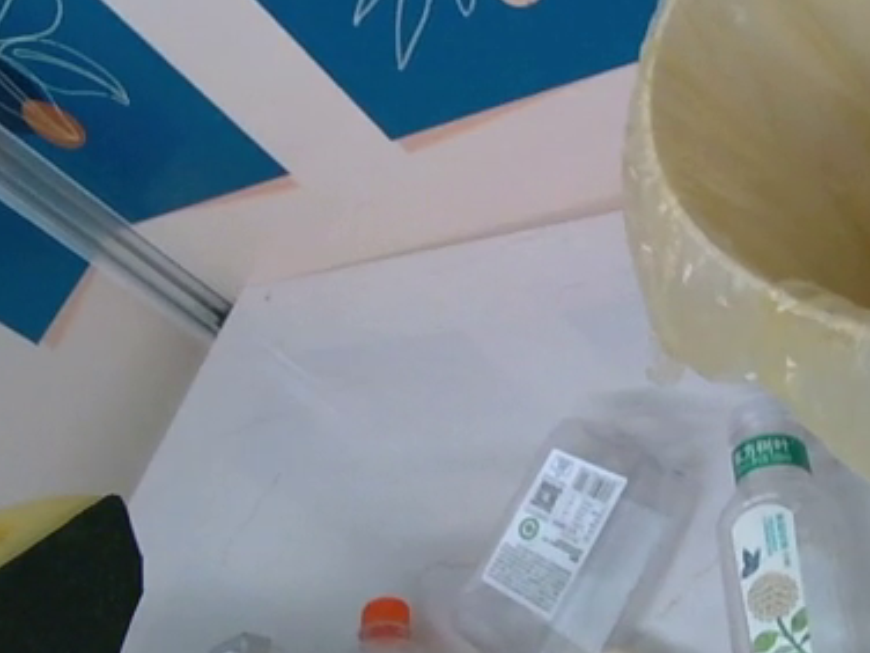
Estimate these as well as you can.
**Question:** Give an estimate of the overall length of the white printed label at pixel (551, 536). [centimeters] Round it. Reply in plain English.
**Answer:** The overall length of the white printed label at pixel (551, 536) works out to 8 centimeters.

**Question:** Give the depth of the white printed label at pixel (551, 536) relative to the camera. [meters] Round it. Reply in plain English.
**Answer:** Measured from the camera, the white printed label at pixel (551, 536) is 0.51 meters away.

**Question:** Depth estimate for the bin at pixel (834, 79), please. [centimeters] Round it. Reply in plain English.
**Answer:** The bin at pixel (834, 79) is at a depth of 36 centimeters.

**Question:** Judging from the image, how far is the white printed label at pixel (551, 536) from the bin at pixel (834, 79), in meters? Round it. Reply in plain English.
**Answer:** The distance of the white printed label at pixel (551, 536) from the bin at pixel (834, 79) is about 0.30 meters.

